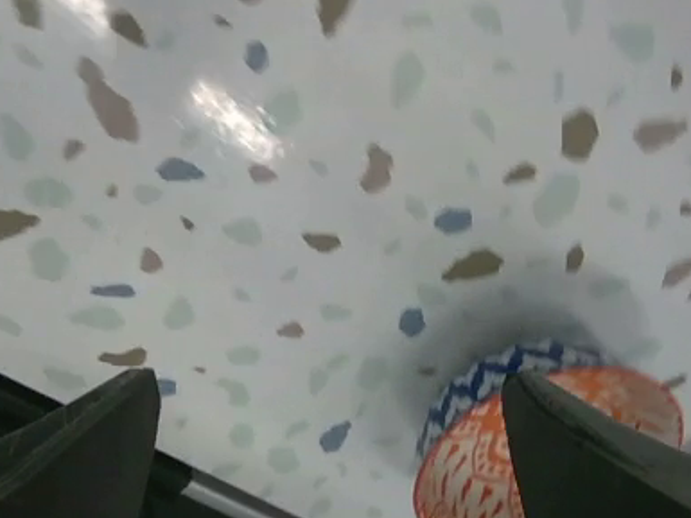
What's the distance from my viewpoint to point <359, 199>? Point <359, 199> is at a depth of 27.4 cm.
what's the real distance point <648, 422> to point <191, 17> From point <648, 422> to point <191, 17> it is 23.4 cm.
What is the Euclidean distance between point <408, 190> and point <205, 515>? Measured in 3D, the distance from point <408, 190> to point <205, 515> is 19.1 cm.
Find the distance between point <359, 199> and point <596, 151>. The 3D distance between point <359, 199> and point <596, 151> comes to 9.6 cm.
